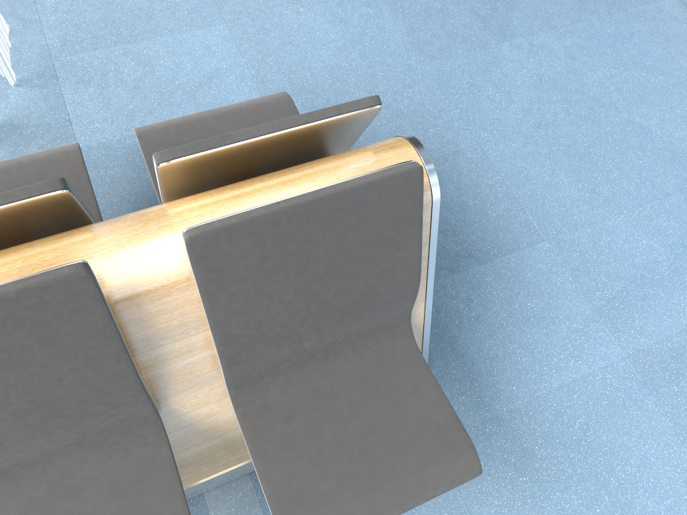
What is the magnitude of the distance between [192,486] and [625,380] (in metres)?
1.41

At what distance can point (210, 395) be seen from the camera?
4.73ft

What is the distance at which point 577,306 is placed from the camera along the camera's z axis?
6.88 feet

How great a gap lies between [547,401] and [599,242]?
2.26ft

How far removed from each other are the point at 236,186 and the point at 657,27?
8.54 feet

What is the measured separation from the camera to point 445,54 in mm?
2669

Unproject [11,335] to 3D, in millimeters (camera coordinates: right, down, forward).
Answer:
(-570, 134, 1021)

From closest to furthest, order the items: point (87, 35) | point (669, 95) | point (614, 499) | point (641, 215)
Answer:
point (614, 499), point (641, 215), point (87, 35), point (669, 95)

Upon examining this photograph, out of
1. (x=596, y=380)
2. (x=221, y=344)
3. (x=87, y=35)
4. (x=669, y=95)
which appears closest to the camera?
(x=221, y=344)

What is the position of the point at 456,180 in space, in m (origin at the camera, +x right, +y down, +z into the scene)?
(0.44, -0.30, 2.32)

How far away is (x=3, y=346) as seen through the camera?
40.4 inches

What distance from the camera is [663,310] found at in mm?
2125

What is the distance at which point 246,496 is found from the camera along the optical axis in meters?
1.69

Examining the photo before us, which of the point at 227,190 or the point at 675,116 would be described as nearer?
the point at 227,190

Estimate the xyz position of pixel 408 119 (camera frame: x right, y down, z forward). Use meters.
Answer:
(0.27, -0.57, 2.46)

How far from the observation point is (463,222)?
223 centimetres

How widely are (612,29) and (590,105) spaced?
0.56m

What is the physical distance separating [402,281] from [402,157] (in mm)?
282

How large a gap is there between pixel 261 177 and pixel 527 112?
1636 millimetres

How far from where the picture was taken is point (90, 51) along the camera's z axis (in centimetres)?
247

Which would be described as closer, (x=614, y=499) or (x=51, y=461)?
(x=51, y=461)

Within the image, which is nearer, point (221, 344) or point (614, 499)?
point (221, 344)

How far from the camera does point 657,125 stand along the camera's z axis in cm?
258
